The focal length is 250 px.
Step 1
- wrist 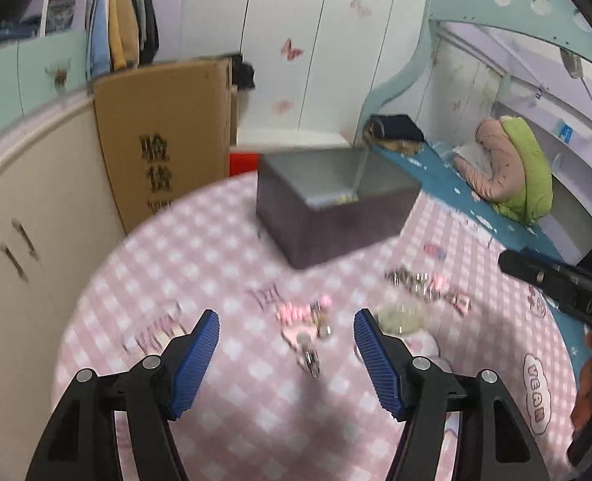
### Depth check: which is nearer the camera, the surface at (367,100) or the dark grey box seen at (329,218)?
The dark grey box seen at (329,218).

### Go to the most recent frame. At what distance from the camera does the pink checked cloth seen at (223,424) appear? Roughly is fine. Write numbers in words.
Five inches.

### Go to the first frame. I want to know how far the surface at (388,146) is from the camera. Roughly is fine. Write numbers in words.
Fifty-one inches.

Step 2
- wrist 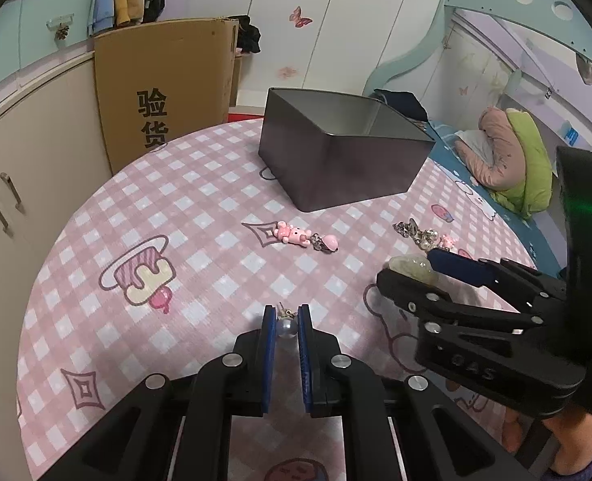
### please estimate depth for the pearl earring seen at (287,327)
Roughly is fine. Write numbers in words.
Five inches.

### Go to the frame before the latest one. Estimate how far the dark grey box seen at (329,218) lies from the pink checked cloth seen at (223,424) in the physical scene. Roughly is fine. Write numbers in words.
Six inches.

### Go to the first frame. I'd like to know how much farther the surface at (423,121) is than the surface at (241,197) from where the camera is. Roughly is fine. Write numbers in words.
Forty-seven inches.

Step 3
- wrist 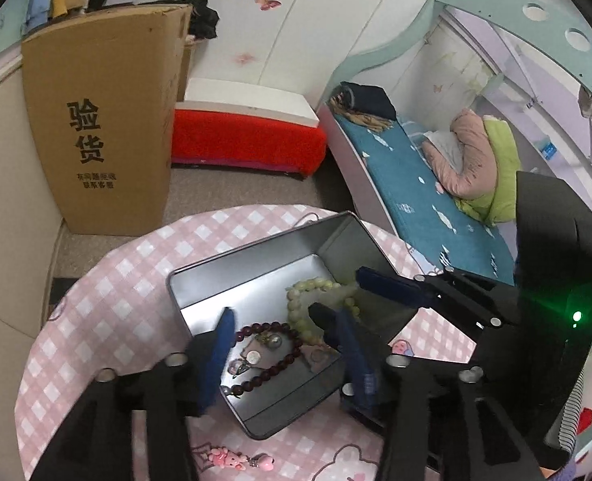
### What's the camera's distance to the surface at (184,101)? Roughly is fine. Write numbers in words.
Thirty-four inches.

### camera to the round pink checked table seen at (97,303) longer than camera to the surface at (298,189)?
No.

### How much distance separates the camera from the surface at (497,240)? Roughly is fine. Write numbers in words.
Forty-nine inches.

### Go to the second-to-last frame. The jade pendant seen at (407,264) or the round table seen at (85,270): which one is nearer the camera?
The round table.

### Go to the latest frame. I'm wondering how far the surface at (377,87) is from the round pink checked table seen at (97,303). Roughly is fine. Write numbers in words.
Sixty inches.

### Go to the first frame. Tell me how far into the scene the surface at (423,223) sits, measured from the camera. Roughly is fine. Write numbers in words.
Twelve inches.

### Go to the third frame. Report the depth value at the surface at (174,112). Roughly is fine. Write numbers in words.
Thirty-one inches.

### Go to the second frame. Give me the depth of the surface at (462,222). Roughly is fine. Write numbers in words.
Ten inches.

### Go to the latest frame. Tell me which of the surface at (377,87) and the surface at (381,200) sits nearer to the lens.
The surface at (381,200).

